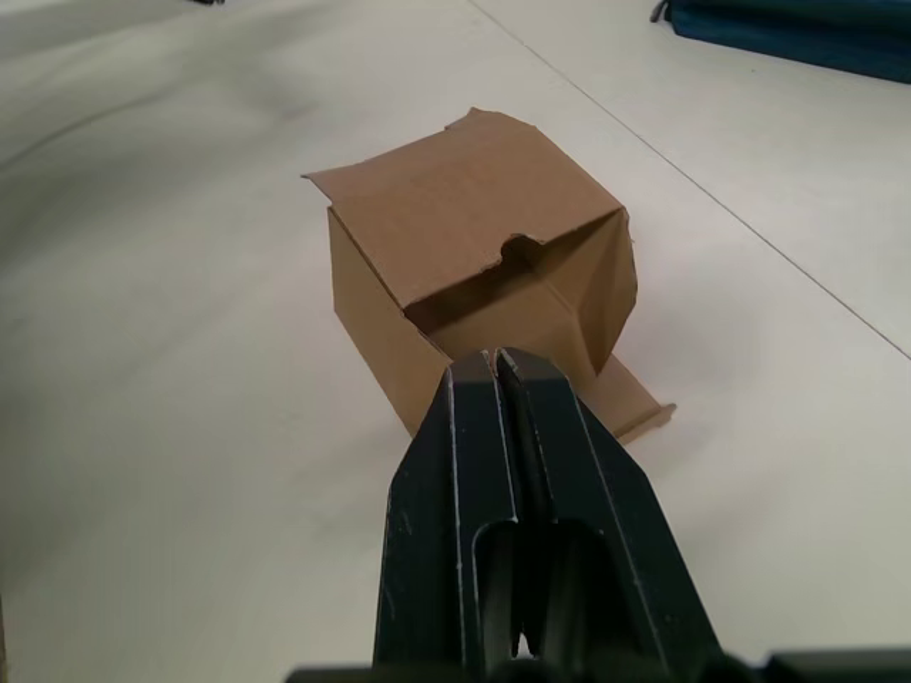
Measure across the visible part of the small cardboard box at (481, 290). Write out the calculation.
Real size ≈ 12.5 cm
Edge pixels: (344, 322), (631, 256)
Apparent size = √((631 - 344)² + (322 - 256)²) = 294 px
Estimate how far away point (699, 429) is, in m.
0.230
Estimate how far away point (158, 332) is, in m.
0.263
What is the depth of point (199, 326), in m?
0.264
